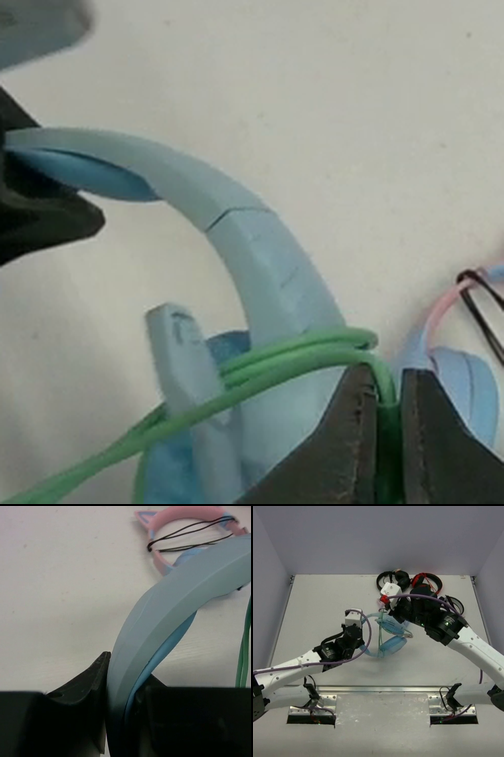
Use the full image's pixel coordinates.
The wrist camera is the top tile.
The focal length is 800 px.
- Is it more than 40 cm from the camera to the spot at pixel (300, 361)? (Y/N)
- N
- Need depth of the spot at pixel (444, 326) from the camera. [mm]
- Around 506 mm.
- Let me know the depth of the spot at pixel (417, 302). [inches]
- 20.1 in from the camera.
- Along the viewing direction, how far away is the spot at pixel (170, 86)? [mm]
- Roughly 528 mm.
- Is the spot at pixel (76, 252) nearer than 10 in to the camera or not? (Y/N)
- N
